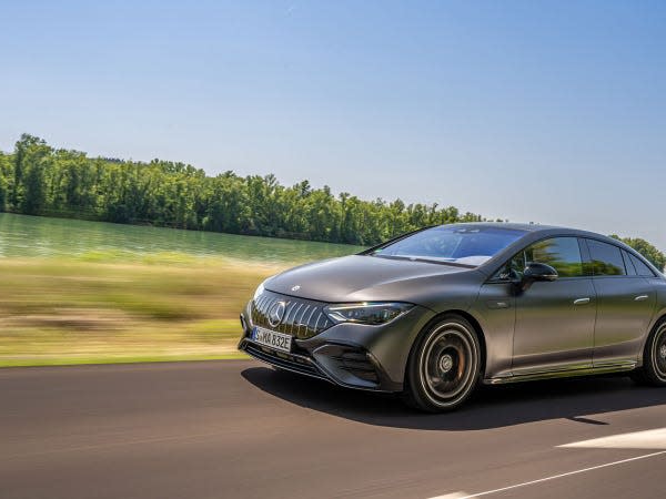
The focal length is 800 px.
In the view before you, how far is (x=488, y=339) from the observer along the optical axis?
605 cm

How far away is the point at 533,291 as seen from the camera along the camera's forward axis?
6.43 meters

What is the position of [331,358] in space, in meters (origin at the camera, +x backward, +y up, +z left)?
(-5.57, -0.76, 0.01)

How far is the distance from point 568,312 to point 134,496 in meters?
4.23

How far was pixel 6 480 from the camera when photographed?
3833 millimetres

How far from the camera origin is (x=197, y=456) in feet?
14.6

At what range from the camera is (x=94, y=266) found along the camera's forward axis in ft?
37.2

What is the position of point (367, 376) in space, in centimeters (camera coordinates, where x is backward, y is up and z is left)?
(-555, -89, -24)

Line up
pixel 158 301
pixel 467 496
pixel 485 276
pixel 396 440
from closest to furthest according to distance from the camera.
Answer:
pixel 467 496 → pixel 396 440 → pixel 485 276 → pixel 158 301

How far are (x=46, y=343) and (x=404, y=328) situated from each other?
14.7ft

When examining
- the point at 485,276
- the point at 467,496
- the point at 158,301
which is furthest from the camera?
the point at 158,301

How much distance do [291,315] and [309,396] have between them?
29.2 inches

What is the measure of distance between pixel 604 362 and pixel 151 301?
19.1 ft

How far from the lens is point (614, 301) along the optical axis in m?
7.26

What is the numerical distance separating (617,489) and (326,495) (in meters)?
1.70

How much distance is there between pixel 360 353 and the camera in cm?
549

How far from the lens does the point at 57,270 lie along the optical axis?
10.7 meters

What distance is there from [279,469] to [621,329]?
14.0ft

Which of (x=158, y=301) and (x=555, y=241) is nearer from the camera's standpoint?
(x=555, y=241)

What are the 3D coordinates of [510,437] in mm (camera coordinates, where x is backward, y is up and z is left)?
(-5425, -1291, -1214)

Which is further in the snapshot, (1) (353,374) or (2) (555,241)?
(2) (555,241)

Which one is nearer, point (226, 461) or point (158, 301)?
point (226, 461)

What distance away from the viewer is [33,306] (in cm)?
911
